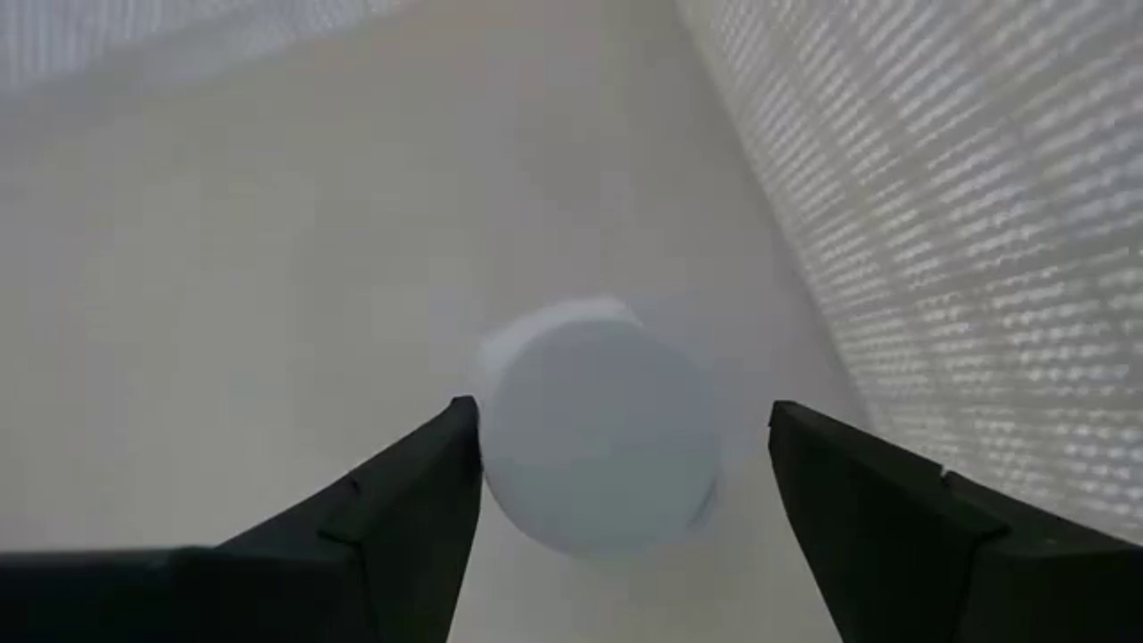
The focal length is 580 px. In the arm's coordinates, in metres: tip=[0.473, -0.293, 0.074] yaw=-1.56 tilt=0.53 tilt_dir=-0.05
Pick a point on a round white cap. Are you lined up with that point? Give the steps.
Round white cap: pixel (599, 452)
Going straight down, the gripper lands at: (639, 423)
Offset right in the image ≈ -0.008 m
Offset up in the image ≈ -0.005 m
Image right, in the arm's axes = (cos(yaw), sin(yaw)) = (cos(-1.56), sin(-1.56)) = (0.011, -1.000)
Image up, in the arm's axes = (-sin(yaw), cos(yaw)) = (1.000, 0.011)
Move = offset right * image right + offset up * image up = -0.008 * (0.011, -1.000) + (-0.005) * (1.000, 0.011) = (-0.005, 0.008) m
Target = tip + move = (0.473, -0.293) + (-0.005, 0.008) = (0.468, -0.285) m
Distance to move = sqrt((-0.005)^2 + 0.008^2) = 0.009 m
Lined up (within 0.02 m)? 0.009 < 0.02, so yes
